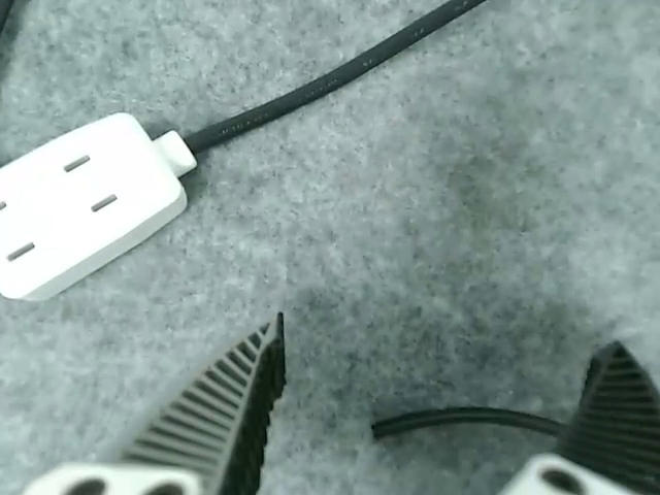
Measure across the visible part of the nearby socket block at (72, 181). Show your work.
True size ~ 3.3 cm
Edge pixels: (50, 141), (115, 257)
Size in pixels = sqrt((115 - 50)**2 + (257 - 141)**2) = 133 px
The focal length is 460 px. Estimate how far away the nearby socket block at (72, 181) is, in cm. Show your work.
Distance = focal length * true size / size in pixels = 460 * 3.3 / 133 = 11.4 cm
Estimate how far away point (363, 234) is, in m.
0.143
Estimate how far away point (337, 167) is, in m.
0.143
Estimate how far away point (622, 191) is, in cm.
15.3
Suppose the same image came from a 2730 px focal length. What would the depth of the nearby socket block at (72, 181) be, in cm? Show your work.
Distance = focal length * true size / size in pixels = 2730 * 3.3 / 133 = 67.7 cm
